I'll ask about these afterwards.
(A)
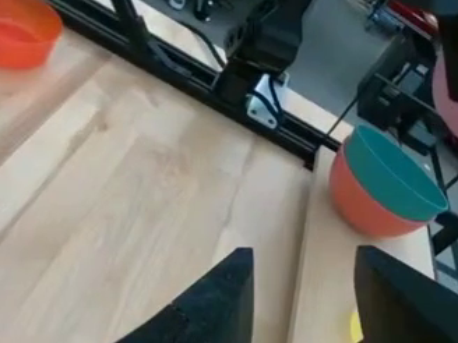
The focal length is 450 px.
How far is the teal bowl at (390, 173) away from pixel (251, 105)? ~26 centimetres
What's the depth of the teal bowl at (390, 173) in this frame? ~51 centimetres
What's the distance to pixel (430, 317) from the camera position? ~7 centimetres
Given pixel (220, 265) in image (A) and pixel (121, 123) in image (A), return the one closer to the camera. pixel (220, 265) in image (A)
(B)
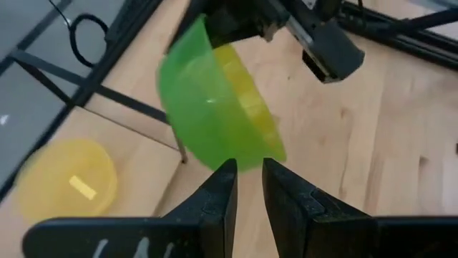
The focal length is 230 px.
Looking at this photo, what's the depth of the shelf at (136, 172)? ~35 centimetres
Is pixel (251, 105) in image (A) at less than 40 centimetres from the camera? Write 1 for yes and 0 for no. 0
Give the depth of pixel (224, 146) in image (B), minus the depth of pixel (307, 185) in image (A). -54 centimetres
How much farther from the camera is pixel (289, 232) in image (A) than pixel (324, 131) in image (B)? 12 centimetres
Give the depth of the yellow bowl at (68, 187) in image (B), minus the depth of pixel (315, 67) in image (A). -277 centimetres
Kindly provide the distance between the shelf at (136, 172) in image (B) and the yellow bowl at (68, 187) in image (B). ~9 centimetres
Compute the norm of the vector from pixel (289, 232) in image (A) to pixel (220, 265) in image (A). ~50 centimetres
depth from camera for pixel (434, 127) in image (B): ~49 centimetres
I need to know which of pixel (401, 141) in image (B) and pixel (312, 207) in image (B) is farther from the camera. pixel (401, 141) in image (B)
